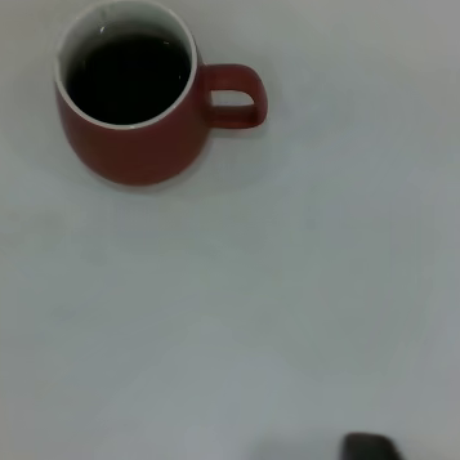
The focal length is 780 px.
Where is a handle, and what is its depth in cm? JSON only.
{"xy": [241, 79], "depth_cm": 45.9}
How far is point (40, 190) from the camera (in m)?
0.516
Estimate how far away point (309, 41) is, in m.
0.542
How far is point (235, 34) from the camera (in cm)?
54.4
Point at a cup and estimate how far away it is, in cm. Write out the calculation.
Pixel: (150, 151)
Endpoints: (100, 3), (193, 159)
Apparent span = √((193 − 100)² + (159 − 3)²) = 182 px
Actual span ≈ 10.6 cm
Depth = focal length × actual span ÷ apparent span = 780 × 10.6 ÷ 182 = 45.4 cm
